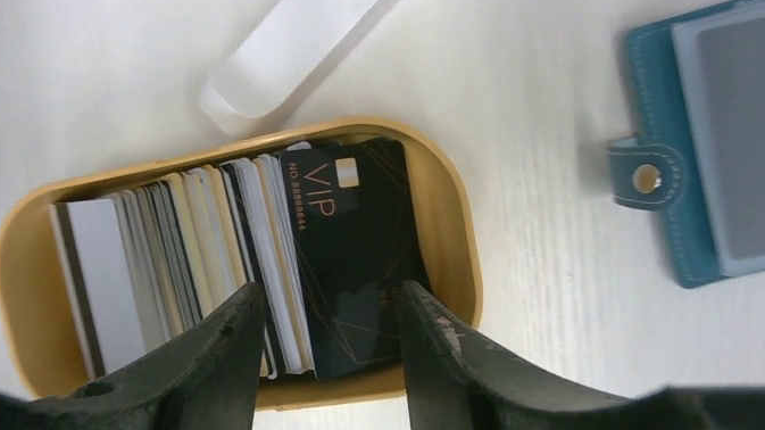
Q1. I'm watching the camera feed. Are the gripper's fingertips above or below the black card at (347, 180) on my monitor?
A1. below

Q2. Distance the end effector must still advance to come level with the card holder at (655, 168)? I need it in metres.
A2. 0.035

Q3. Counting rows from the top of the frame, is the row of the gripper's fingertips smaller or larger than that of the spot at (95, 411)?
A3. smaller

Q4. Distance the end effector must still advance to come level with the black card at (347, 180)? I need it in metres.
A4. 0.053

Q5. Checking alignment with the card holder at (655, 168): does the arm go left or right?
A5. right

